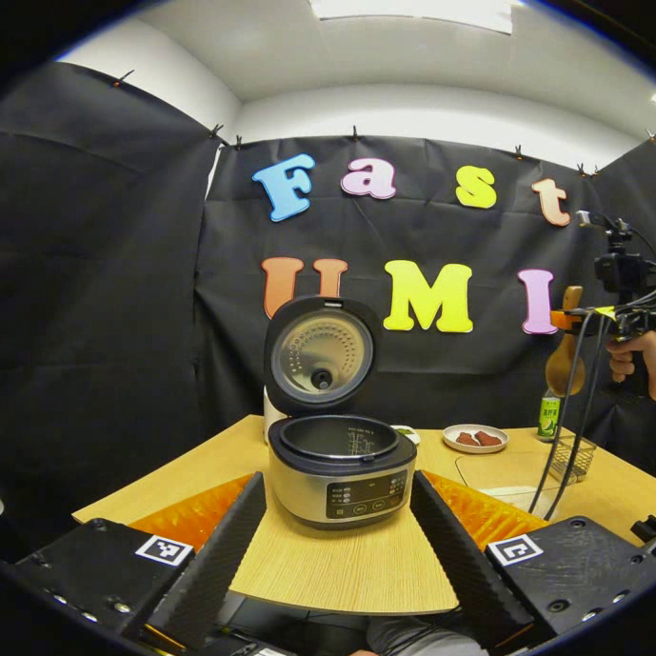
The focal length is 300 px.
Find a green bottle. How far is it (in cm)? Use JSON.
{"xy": [551, 403], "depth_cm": 75.5}
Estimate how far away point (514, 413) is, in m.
1.079
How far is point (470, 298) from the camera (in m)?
1.098
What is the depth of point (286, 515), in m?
0.420
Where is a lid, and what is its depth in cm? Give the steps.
Location: (323, 331)
Opposite edges: (265, 356), (374, 356)
Apparent size = 374 − 265 = 109 px
Real size ≈ 20.6 cm
Depth = focal length × real size / apparent size = 300 × 20.6 / 109 = 56.7 cm
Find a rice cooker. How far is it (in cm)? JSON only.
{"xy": [339, 472], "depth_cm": 36.3}
